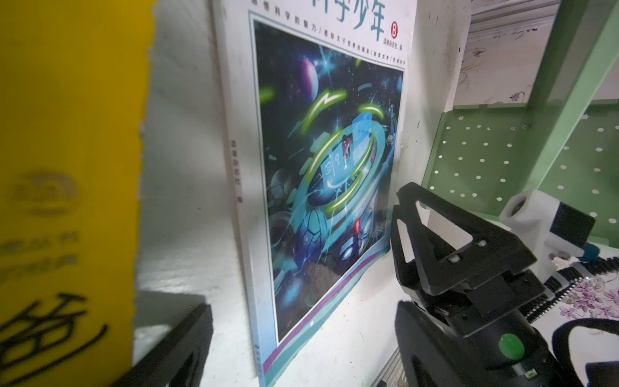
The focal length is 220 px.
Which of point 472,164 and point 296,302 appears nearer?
point 296,302

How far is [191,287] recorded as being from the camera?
3.43 inches

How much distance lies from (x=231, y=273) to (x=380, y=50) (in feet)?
0.570

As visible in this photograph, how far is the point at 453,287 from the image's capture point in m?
0.143

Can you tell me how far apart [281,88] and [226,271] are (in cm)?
8.2

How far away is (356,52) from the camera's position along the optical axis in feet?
0.467

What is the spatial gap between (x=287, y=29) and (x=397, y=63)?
12.5cm

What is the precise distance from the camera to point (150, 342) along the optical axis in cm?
7.9

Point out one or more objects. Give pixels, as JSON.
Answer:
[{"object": "yellow book", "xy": [67, 134]}]

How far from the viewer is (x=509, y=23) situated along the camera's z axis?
507mm

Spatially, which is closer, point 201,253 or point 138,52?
point 138,52

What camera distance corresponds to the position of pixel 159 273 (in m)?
0.077

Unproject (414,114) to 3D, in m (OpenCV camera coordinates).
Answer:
(0.141, -0.091, 0.279)

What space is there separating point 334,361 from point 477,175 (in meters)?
0.321

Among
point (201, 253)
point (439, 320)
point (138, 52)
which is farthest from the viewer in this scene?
point (439, 320)

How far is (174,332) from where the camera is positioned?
0.076 metres

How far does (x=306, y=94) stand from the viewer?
0.375 feet

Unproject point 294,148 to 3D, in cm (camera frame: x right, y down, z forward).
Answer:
(-0.6, -2.1, 11.5)
